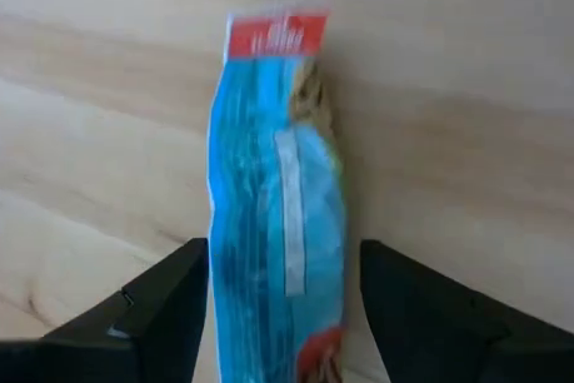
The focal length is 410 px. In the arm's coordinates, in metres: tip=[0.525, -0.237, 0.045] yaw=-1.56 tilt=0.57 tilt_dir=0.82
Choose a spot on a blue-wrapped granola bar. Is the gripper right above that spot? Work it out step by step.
Blue-wrapped granola bar: at (274, 170)
Spot straight below the gripper: (284, 256)
Gap right in the image ≈ 0.001 m
Gap up in the image ≈ 0.023 m
Image right, in the arm's axes = (cos(yaw), sin(yaw)) = (cos(-1.56), sin(-1.56)) = (0.011, -1.000)
Image up, in the arm's axes = (-sin(yaw), cos(yaw)) = (1.000, 0.011)
Move = gap right · image right + gap up · image up = 0.001 · (0.011, -1.000) + 0.023 · (1.000, 0.011) = (0.023, -0.001) m
Goal = tip + move = (0.525, -0.237) + (0.023, -0.001) = (0.548, -0.238) m
Length of the move = √(0.023² + (-0.001)²) = 0.023 m
Lined up (within 0.02 m)? 0.023 ≥ 0.02, so no
